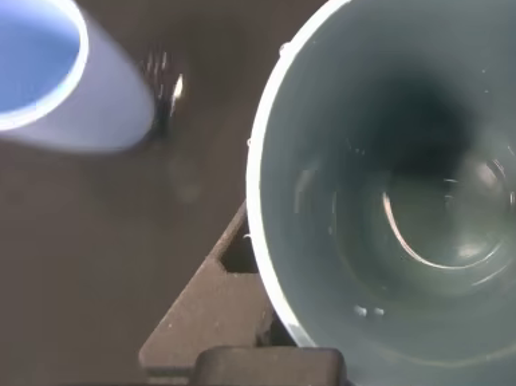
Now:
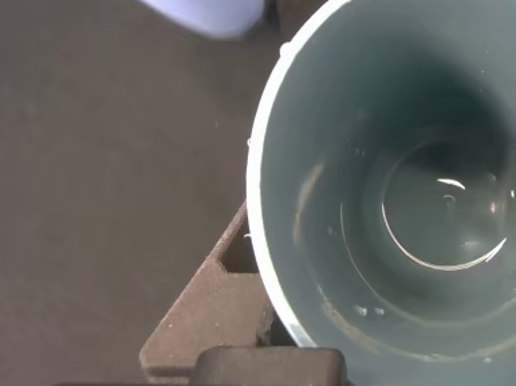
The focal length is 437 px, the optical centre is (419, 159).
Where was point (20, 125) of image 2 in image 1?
out of view
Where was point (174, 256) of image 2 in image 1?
[54, 365]
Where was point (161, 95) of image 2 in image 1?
[43, 205]
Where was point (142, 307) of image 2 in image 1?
out of view
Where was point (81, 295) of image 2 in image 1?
out of view
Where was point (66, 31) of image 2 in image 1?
out of view
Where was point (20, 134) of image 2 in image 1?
out of view
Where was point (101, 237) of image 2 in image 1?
out of view
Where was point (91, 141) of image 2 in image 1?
out of view
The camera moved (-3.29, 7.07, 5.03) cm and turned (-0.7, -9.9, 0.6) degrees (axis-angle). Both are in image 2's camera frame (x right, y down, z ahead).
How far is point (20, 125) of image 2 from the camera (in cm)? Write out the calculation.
Match in image 1: out of view, so can't triangulate
Depth by eye ≈ 27.9 cm
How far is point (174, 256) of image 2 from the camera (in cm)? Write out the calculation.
Match in image 1: (54, 365)
Lens distortion: small
Without the rotation = (54, 365) rotated by (0.7, 9.9, -0.6) degrees = (170, 339)
Parallax in y = 339 − 256 = 83 px
Pixels from centre = 339 − 159 = 180 px
Depth = (focal length × move down − pixels from centre × move ahead) / parallax = (437 × 7.07 − 180 × 5.03) / 83 = (3089.59 − 905.4) / 83 = 2184.19 / 83 = 26.3 cm
